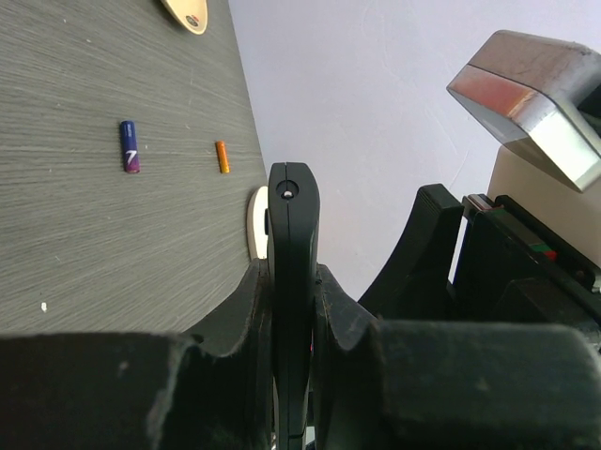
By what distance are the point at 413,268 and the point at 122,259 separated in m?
0.22

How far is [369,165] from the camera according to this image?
2.322 feet

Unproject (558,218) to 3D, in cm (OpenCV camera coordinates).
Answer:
(8.2, -0.3, 11.7)

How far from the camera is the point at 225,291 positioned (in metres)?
0.44

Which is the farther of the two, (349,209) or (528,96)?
(349,209)

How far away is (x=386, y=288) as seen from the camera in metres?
0.17

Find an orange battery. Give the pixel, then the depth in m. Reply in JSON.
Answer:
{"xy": [223, 157], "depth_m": 0.489}

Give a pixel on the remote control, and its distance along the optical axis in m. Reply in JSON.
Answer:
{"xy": [292, 235], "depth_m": 0.090}

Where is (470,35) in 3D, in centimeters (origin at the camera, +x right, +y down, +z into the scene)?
(29.9, -33.9, 64.4)

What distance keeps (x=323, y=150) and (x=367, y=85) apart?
14.4 centimetres

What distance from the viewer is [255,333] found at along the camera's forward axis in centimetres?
7.9

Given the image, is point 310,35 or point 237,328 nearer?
point 237,328

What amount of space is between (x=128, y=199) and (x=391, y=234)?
20.89 inches

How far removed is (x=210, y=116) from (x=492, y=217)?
430 millimetres

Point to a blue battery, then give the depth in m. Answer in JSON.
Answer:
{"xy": [130, 147], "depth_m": 0.297}

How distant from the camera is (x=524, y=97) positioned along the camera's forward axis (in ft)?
0.30

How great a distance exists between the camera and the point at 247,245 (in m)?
0.54

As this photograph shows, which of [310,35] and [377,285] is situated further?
[310,35]

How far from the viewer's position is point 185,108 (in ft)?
1.38

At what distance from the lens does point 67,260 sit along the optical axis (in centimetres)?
22.7
